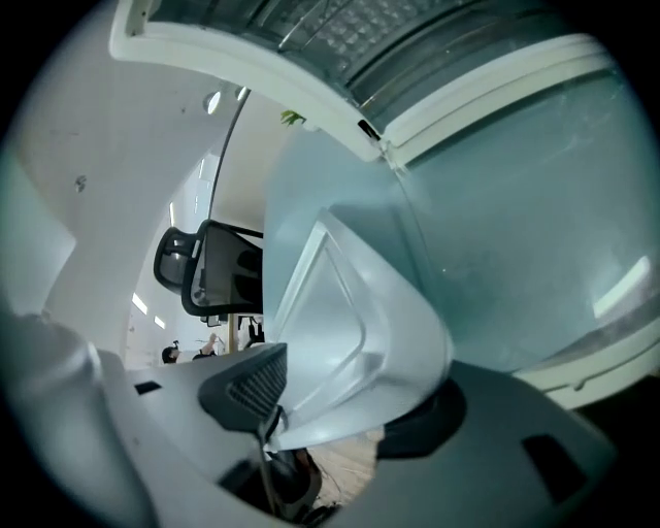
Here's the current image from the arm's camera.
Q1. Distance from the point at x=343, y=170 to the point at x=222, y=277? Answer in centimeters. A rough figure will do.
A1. 72 centimeters

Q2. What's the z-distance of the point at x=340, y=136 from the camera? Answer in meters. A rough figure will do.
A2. 0.11 meters

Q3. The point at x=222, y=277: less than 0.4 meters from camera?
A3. Nope

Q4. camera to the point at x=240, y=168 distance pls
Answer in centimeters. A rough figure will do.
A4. 59 centimeters

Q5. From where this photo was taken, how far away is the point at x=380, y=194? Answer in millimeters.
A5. 149 millimeters

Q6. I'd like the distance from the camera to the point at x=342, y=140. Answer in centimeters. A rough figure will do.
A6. 11 centimeters

